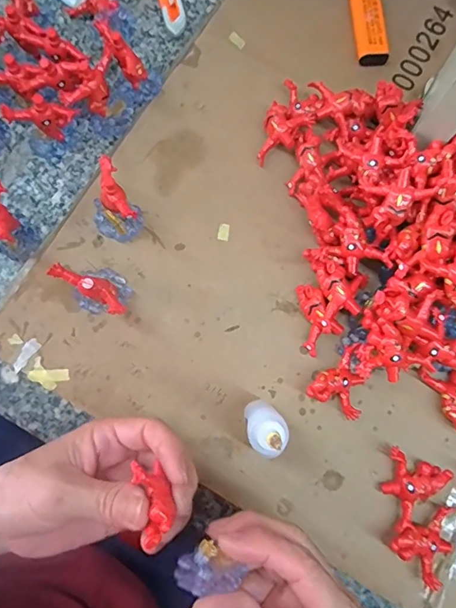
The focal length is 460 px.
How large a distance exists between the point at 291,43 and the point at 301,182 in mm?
128

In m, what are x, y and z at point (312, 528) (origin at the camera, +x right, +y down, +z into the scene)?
(0.055, 0.146, 0.301)

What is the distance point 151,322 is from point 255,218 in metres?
0.109

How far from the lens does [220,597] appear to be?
204mm

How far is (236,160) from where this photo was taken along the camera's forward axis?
13.84 inches

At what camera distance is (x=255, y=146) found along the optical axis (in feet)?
1.158

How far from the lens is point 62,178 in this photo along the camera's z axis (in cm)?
34.8

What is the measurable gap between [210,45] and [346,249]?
205 mm

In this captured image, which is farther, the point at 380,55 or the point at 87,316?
the point at 380,55

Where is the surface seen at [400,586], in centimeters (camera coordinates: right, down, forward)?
(11.1, 18.2, 29.7)

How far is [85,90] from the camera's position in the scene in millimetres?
316

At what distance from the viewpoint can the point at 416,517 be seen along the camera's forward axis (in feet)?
1.000

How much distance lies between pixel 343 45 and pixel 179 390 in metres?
0.301

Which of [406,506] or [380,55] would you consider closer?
[406,506]

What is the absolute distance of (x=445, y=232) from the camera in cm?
27.7

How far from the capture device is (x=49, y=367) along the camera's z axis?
0.315 m

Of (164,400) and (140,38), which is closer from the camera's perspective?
(164,400)

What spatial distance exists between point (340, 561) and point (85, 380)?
20.5 cm

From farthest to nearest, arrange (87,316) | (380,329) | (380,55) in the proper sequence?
1. (380,55)
2. (87,316)
3. (380,329)

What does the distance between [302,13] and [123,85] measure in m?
0.158

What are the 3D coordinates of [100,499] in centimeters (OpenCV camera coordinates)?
(-6.5, 10.0, 23.3)

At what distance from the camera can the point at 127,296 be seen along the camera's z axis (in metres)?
0.323

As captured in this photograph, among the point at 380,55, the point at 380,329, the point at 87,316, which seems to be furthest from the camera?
the point at 380,55
